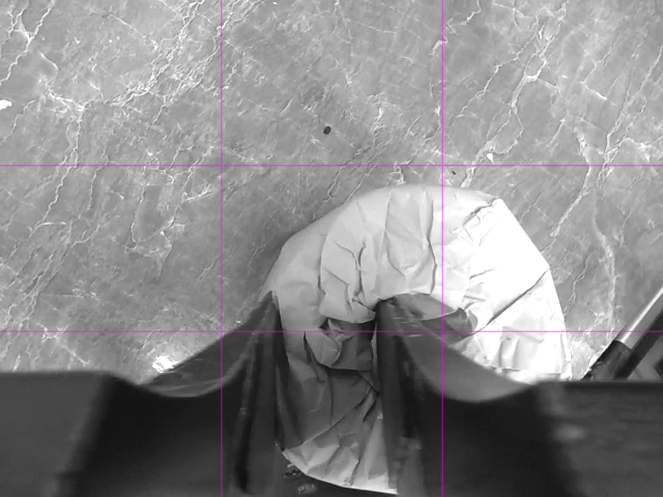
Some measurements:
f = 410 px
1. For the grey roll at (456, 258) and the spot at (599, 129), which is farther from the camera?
spot at (599, 129)
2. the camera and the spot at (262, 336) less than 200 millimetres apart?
Yes
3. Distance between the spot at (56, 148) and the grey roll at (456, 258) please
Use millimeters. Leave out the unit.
211
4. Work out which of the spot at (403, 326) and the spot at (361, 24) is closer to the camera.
spot at (403, 326)
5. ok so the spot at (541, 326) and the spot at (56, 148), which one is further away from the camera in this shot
spot at (56, 148)
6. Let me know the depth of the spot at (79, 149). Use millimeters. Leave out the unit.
214
